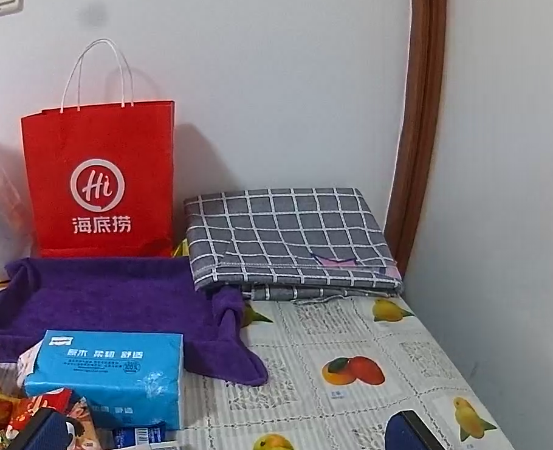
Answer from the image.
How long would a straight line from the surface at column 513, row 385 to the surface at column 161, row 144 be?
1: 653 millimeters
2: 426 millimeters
1
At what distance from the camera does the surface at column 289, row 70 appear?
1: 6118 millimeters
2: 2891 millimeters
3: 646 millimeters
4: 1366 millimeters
3
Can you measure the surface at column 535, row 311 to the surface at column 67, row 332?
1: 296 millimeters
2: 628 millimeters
2
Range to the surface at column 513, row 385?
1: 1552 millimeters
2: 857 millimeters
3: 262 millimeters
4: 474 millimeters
4
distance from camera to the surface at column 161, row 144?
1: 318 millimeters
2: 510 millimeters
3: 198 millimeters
2
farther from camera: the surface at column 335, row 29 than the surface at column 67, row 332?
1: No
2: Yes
2
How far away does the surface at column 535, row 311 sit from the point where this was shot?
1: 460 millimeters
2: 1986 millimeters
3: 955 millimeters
1
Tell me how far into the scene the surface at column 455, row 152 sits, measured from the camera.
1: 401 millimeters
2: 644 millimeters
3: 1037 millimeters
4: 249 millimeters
2
